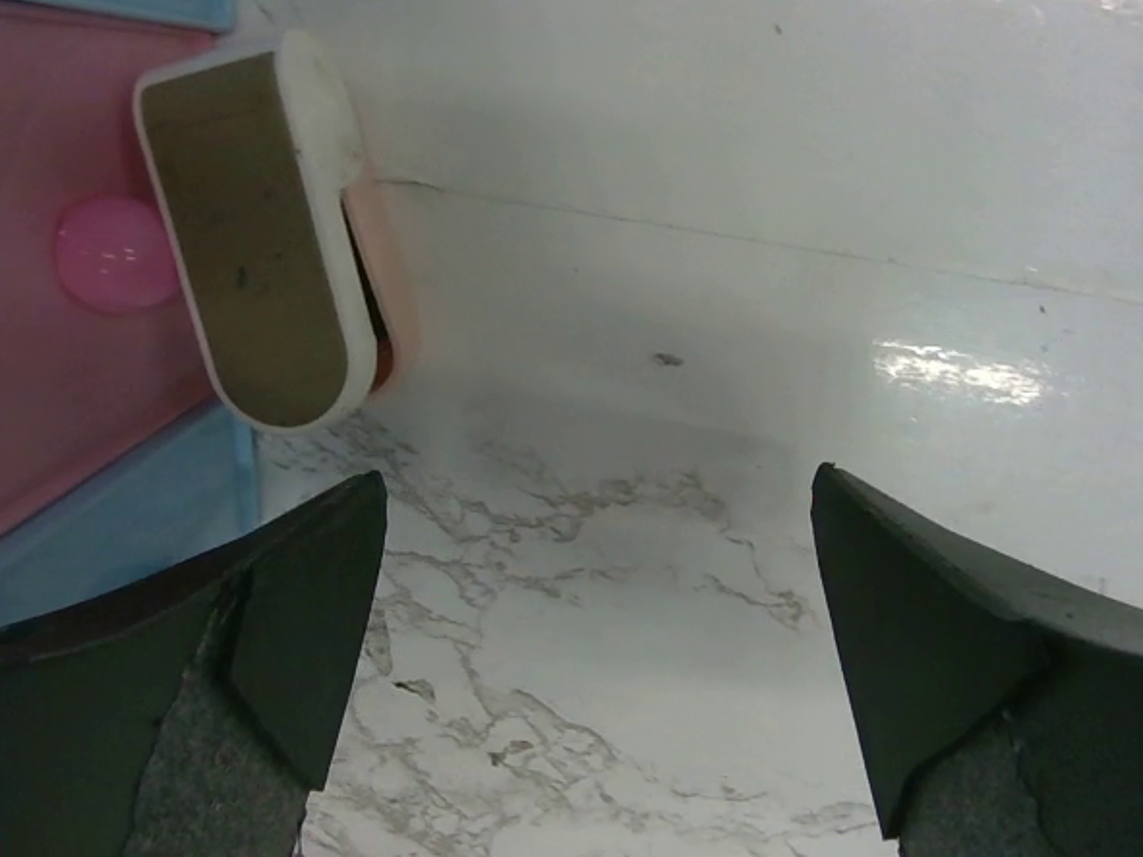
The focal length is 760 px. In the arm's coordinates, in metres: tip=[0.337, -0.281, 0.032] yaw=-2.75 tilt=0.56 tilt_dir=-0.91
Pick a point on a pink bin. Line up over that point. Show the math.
Pink bin: at (53, 345)
Spot straight below the gripper: (611, 450)
Offset right in the picture ≈ -0.081 m
Offset up in the picture ≈ 0.036 m
Picture right, in the arm's axes = (cos(yaw), sin(yaw)) = (cos(-2.75), sin(-2.75)) = (-0.924, -0.382)
Picture up, in the arm's axes = (-sin(yaw), cos(yaw)) = (0.382, -0.924)
Move = offset right × picture right + offset up × picture up = -0.081 × (-0.924, -0.382) + 0.036 × (0.382, -0.924) = (0.089, -0.002) m
Goal = tip + move = (0.337, -0.281) + (0.089, -0.002) = (0.426, -0.283) m
Length of the move = √(0.089² + (-0.002)²) = 0.089 m
Lined up to begin with (within 0.02 m)? 0.089 ≥ 0.02, so no
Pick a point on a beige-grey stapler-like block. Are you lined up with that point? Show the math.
Beige-grey stapler-like block: at (263, 229)
Spot straight below the gripper: (611, 450)
Offset right in the picture ≈ -0.051 m
Offset up in the picture ≈ 0.052 m
Picture right, in the arm's axes = (cos(yaw), sin(yaw)) = (cos(-2.75), sin(-2.75)) = (-0.924, -0.382)
Picture up, in the arm's axes = (-sin(yaw), cos(yaw)) = (0.382, -0.924)
Move = offset right × picture right + offset up × picture up = -0.051 × (-0.924, -0.382) + 0.052 × (0.382, -0.924) = (0.067, -0.029) m
Goal = tip + move = (0.337, -0.281) + (0.067, -0.029) = (0.404, -0.310) m
Length of the move = √(0.067² + (-0.029)²) = 0.073 m
Lined up (within 0.02 m)? 0.073 ≥ 0.02, so no
